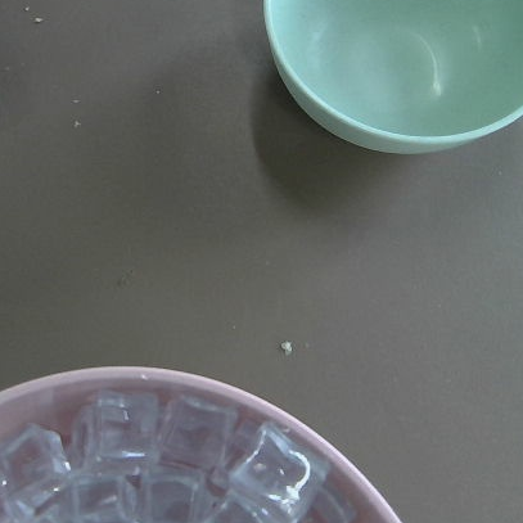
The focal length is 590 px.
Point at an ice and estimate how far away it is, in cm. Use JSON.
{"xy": [197, 425], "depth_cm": 19.0}
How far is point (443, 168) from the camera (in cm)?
30.4
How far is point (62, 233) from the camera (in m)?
0.300
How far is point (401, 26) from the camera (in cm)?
31.5
